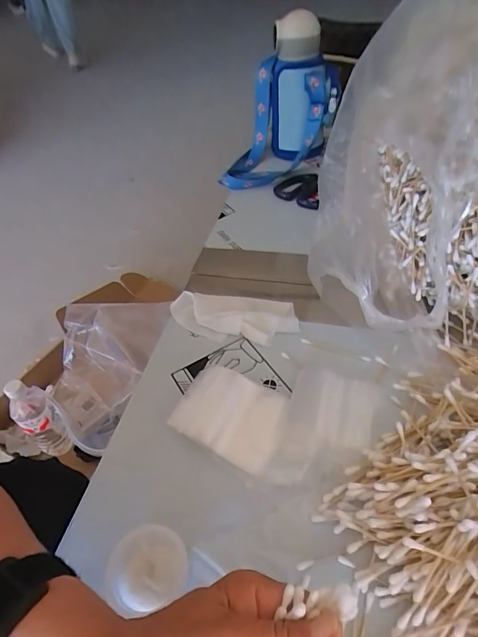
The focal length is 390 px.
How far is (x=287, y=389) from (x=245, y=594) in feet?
0.642

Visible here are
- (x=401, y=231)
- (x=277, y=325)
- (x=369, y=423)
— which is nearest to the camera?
(x=369, y=423)

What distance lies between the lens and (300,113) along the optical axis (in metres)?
0.669

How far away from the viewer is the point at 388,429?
0.332 m

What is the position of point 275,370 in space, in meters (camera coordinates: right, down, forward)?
(0.038, 0.053, 0.393)

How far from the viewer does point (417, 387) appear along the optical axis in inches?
13.92

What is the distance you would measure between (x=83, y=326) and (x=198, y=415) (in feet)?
2.356

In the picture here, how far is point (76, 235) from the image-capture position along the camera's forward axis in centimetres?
178.9

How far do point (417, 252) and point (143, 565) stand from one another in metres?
0.347

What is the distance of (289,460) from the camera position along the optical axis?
31.9 centimetres

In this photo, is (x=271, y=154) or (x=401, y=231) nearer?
(x=401, y=231)

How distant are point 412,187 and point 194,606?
1.277 feet

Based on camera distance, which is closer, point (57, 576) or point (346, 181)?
point (57, 576)

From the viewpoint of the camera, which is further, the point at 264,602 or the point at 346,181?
the point at 346,181

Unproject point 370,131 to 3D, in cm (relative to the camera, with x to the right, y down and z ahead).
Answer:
(14.4, -20.5, 42.2)

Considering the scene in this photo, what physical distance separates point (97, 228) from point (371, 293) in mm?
1691

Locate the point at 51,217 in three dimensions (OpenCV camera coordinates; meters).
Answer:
(-0.885, -0.475, 1.821)

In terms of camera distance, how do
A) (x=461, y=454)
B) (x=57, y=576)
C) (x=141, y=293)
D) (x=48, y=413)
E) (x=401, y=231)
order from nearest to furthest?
(x=57, y=576) < (x=461, y=454) < (x=401, y=231) < (x=48, y=413) < (x=141, y=293)

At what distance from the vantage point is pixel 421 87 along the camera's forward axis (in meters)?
0.351

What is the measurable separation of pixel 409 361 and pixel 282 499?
180mm

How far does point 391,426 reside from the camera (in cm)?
33.3

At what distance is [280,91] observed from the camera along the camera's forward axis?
0.662m

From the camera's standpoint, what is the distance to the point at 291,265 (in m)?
0.510
